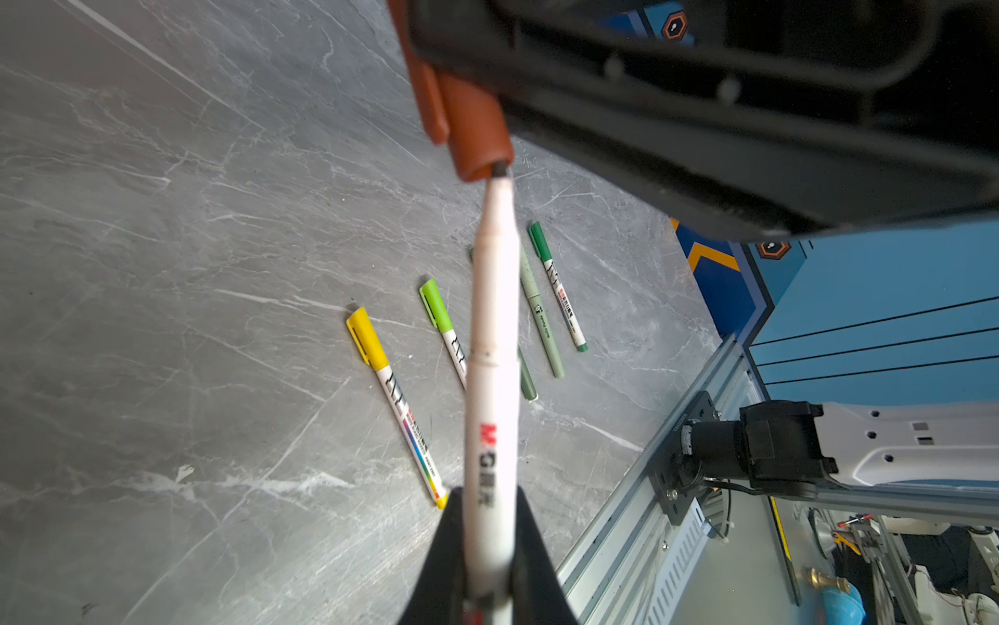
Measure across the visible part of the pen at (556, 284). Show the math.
Actual size ≈ 14.0 cm
Edge pixels: (532, 223), (582, 351)
Apparent size = sqrt((582 - 532)^2 + (351 - 223)^2) = 137 px
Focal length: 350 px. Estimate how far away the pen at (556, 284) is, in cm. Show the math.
Distance = focal length * actual size / apparent size = 350 * 14.0 / 137 = 35.8 cm
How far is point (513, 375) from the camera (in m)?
0.064
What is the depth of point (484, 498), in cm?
6.5
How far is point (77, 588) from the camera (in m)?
0.147
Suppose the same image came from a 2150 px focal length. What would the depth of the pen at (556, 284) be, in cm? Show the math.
Distance = focal length * actual size / apparent size = 2150 * 14.0 / 137 = 219.7 cm
